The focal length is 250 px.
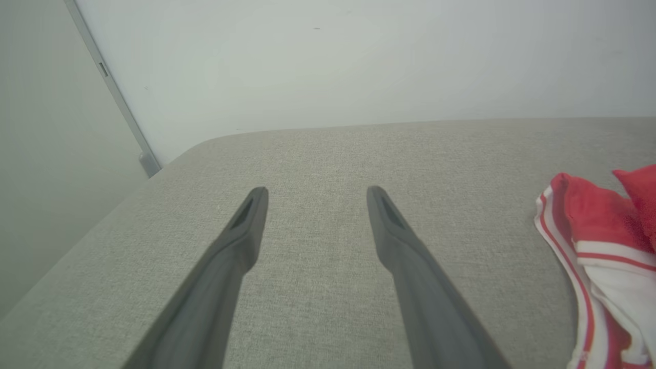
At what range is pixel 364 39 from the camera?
22.32 inches

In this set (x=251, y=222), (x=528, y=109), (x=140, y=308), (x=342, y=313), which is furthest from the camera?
(x=528, y=109)

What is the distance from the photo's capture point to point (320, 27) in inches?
22.30

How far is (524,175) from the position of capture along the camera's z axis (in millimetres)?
280

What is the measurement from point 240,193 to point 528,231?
0.313 meters

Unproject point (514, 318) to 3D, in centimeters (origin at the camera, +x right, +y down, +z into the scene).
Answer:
(13.1, 9.9, 16.9)

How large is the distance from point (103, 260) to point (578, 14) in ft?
2.973

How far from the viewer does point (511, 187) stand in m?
0.266

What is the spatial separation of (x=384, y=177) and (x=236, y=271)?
255 millimetres

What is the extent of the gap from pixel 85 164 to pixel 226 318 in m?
0.864

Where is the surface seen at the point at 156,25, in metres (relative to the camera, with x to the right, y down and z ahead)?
(-0.442, -0.389, 0.618)

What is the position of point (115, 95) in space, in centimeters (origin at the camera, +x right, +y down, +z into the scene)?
(-64.3, -24.8, 72.6)

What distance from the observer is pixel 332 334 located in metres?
0.177

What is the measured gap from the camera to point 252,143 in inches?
18.72

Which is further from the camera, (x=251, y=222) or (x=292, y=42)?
(x=292, y=42)

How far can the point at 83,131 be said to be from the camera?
2.122 ft

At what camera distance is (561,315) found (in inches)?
6.49

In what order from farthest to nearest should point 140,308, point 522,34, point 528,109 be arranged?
point 528,109
point 522,34
point 140,308

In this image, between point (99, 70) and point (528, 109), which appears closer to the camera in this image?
point (528, 109)

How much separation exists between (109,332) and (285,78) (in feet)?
1.945

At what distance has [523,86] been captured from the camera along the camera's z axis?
56.9 centimetres

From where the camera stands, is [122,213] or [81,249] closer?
[81,249]

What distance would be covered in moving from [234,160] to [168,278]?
0.222m
